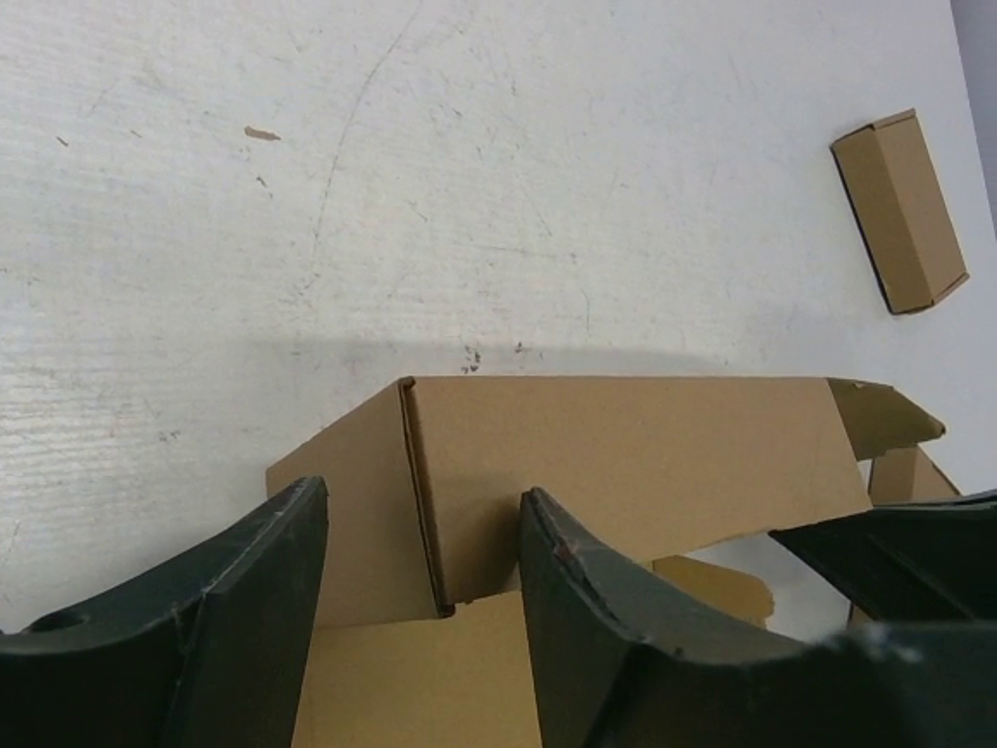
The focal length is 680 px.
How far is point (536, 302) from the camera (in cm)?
29.2
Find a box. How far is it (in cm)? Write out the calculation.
Location: (884, 162)
Endpoints: (871, 124), (934, 303)
Size in the image = sqrt((934 - 871)^2 + (303 - 124)^2) = 190 px
True size ≈ 12.8 cm
Depth = focal length * true size / size in the image = 680 * 12.8 / 190 = 45.8 cm
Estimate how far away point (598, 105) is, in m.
0.334
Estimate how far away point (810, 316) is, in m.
0.419
